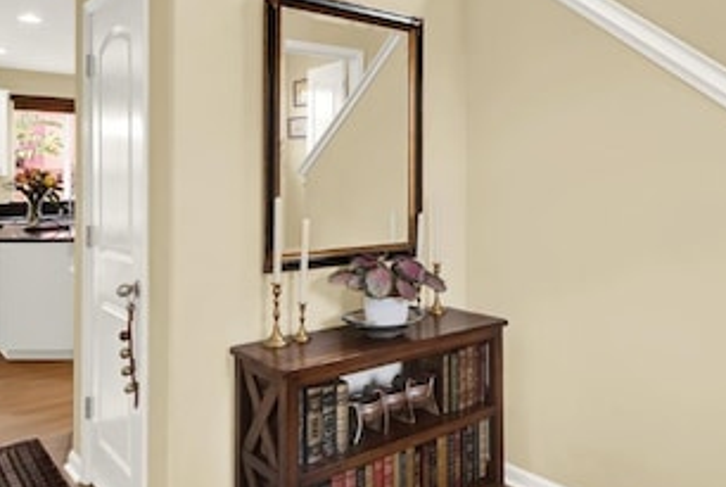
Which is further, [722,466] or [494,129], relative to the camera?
[494,129]

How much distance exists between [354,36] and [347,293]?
102 cm

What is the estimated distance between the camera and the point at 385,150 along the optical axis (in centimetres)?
271

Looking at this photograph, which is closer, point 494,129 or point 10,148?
point 494,129

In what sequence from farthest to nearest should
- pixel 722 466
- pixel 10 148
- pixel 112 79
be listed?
pixel 10 148
pixel 112 79
pixel 722 466

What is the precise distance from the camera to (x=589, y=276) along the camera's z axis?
248cm

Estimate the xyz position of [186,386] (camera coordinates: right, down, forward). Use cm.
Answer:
(-55, 45, 230)

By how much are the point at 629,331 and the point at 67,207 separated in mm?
7074

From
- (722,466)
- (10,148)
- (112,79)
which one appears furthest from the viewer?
(10,148)

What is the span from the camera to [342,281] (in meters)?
2.45

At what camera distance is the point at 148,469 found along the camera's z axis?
2.45 meters

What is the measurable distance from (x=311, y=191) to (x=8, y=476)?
78.8 inches

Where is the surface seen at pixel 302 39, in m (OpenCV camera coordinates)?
(-0.21, -0.75, 2.40)

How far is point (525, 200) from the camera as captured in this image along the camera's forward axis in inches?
107

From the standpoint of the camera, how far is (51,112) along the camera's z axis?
872 centimetres

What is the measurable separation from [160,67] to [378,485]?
158cm

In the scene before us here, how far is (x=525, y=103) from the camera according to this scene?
8.78 feet

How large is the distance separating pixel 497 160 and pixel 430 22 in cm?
68

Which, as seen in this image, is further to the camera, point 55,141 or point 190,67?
point 55,141

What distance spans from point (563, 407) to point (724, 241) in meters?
0.98

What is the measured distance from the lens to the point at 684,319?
7.10ft

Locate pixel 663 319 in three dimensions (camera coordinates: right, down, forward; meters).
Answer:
(1.07, 0.27, 2.23)

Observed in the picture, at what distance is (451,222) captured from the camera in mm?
2968
